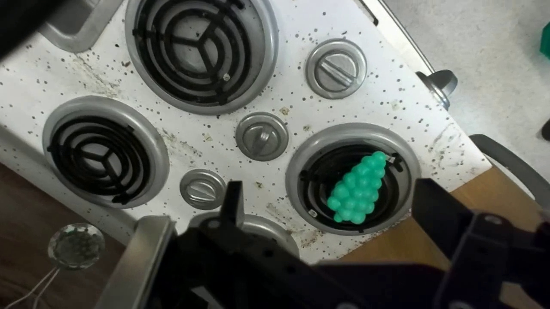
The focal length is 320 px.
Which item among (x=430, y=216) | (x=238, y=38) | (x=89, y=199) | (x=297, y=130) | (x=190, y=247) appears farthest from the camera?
(x=89, y=199)

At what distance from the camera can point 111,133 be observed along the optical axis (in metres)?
0.324

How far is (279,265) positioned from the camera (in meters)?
0.086

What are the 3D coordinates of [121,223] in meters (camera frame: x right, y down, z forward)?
(-0.191, 0.086, 0.393)

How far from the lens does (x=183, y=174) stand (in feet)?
1.157

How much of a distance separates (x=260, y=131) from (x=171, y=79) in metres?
0.097

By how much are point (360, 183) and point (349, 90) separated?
0.280 feet

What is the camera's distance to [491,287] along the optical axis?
7.6 cm

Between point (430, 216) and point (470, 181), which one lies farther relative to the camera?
point (470, 181)

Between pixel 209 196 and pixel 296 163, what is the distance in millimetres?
104

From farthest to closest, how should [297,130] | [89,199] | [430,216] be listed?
[89,199] → [297,130] → [430,216]

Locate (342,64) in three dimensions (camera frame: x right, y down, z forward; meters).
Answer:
(0.060, -0.080, 0.278)

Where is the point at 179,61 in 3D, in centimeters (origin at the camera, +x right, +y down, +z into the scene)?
(-8.7, -8.6, 29.0)

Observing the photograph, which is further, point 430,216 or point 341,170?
point 341,170

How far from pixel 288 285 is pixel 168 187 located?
31.2 cm

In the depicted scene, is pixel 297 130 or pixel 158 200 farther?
pixel 158 200

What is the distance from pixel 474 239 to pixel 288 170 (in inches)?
9.49

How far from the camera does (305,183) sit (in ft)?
1.064

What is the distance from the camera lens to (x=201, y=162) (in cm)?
34.4

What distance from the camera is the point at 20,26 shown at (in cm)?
29.3

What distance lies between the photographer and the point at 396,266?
95mm

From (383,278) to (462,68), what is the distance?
90.5 cm

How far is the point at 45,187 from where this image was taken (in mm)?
376
